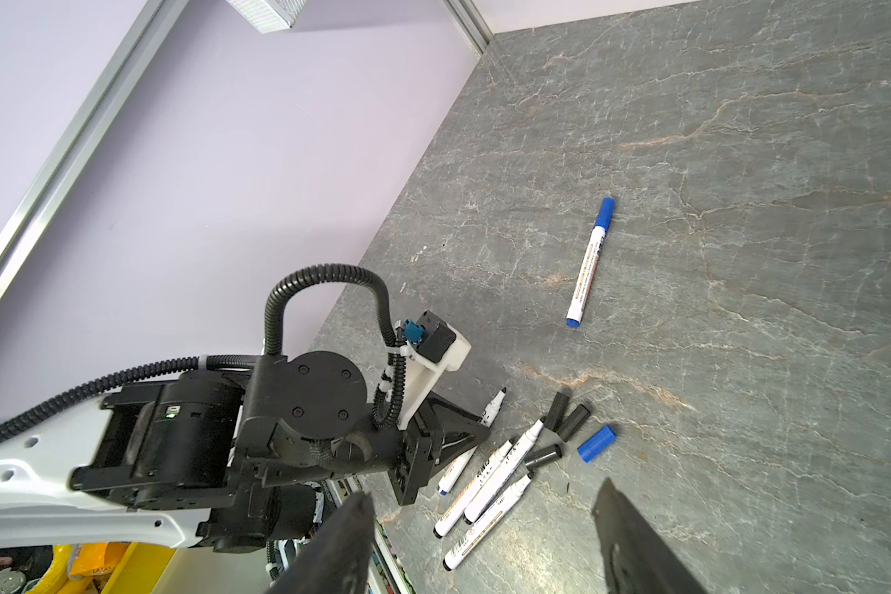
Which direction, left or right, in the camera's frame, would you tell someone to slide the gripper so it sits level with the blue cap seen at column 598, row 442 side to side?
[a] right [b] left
[a]
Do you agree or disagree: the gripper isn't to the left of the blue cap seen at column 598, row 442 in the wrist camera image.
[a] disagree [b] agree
[a]
